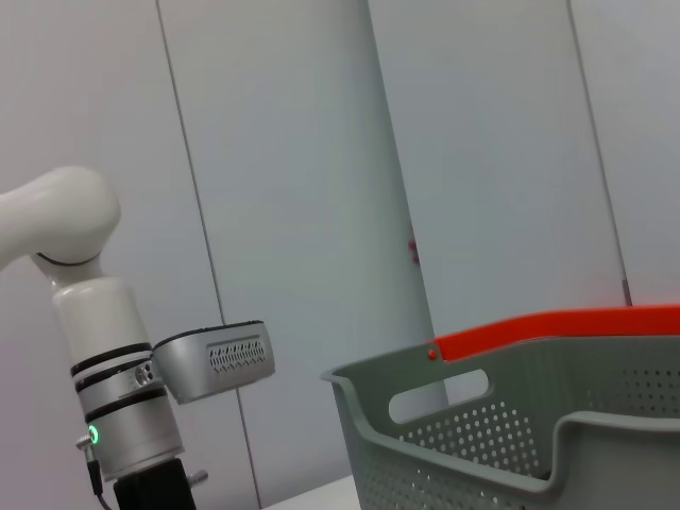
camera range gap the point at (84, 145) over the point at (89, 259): 30.6 cm
